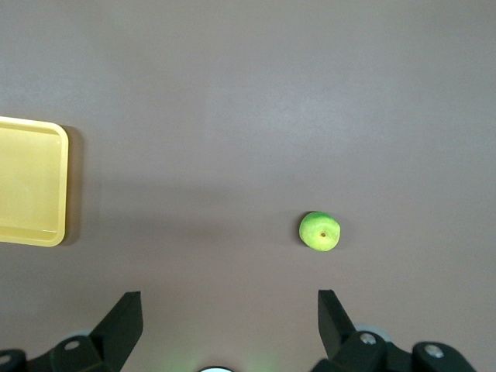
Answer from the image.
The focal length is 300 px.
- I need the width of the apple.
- ~0.084 m
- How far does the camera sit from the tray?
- ~0.616 m
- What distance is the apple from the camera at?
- ~0.598 m
